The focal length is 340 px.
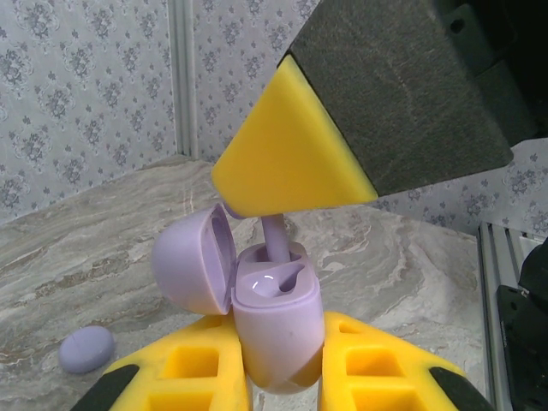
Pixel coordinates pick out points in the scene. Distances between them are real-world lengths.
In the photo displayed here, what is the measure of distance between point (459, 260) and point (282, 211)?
556 mm

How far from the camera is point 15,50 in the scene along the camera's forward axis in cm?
51.6

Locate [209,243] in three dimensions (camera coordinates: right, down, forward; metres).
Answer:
(-0.016, 0.008, 0.076)

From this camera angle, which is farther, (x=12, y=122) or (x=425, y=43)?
(x=12, y=122)

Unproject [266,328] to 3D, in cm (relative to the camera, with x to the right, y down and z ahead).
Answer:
(-0.2, 2.5, 6.7)

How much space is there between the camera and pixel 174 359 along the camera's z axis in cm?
6.6

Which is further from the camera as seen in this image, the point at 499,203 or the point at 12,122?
the point at 499,203

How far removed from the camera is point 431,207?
2.308ft

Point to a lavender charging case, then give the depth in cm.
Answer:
(278, 321), 6.7 cm

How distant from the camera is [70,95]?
609 mm

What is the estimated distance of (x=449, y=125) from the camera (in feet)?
0.23

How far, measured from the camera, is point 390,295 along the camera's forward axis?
0.46m

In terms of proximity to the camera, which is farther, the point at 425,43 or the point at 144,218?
the point at 144,218

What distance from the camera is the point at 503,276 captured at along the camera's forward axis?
517 millimetres

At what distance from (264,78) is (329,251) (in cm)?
43.6

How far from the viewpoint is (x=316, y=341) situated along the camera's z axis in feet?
0.23

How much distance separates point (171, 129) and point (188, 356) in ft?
2.86

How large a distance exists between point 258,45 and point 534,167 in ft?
1.95
